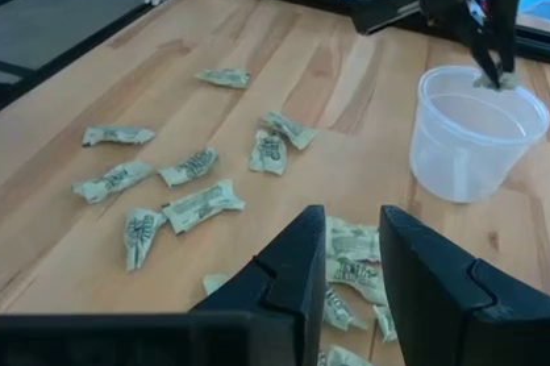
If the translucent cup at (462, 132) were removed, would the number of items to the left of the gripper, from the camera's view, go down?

no

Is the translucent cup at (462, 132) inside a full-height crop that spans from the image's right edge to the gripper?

yes

